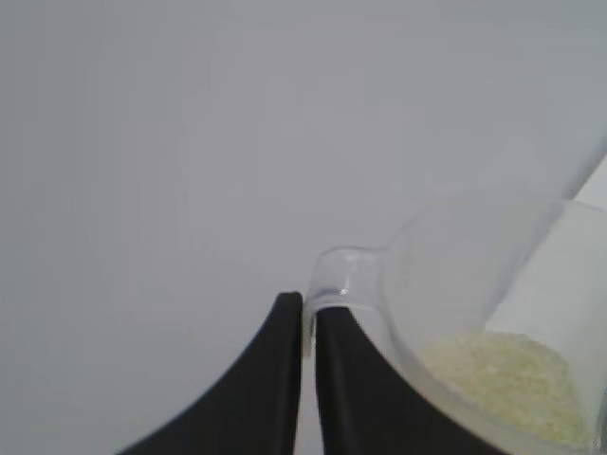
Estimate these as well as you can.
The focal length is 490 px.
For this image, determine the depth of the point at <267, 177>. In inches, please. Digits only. 20
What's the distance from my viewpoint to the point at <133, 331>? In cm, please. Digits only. 49
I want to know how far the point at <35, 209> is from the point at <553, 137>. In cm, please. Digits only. 56
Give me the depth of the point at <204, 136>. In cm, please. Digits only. 51
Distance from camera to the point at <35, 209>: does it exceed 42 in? No
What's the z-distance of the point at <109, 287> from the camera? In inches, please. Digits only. 19
